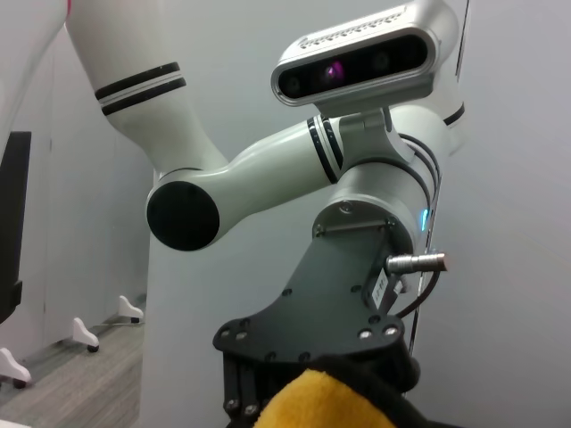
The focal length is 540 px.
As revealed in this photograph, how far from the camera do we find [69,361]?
2.065 metres

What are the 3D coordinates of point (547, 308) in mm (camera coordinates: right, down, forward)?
(331, 121, 705)

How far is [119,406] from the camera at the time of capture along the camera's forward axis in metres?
1.832

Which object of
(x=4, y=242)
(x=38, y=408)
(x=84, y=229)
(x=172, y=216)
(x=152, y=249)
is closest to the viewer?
(x=172, y=216)

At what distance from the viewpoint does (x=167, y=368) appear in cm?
81.1

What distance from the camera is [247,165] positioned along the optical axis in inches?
18.12

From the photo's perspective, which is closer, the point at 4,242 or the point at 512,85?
the point at 512,85

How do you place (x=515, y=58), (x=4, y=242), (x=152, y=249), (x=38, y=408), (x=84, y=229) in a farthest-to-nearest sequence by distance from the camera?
(x=84, y=229) > (x=38, y=408) > (x=4, y=242) > (x=152, y=249) > (x=515, y=58)

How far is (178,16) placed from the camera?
709 millimetres

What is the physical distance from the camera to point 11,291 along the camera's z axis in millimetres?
1355

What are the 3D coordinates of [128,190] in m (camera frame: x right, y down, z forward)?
(-0.714, -0.110, 2.381)

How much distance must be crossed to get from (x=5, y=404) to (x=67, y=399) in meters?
0.185

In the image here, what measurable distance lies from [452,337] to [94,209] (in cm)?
179.7

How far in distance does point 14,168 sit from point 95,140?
2.911ft

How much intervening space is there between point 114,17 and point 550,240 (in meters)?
0.564

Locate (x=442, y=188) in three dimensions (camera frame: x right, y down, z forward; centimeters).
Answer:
(19.4, -3.4, 69.3)

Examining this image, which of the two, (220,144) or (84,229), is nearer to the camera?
(220,144)

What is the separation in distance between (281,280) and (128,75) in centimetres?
39.3

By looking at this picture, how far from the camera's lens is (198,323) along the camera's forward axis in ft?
2.590

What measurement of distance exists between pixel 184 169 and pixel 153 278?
36.0cm

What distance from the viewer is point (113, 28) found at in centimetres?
43.3

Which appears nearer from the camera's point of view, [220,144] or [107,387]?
[220,144]

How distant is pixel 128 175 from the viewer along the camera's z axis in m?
2.364
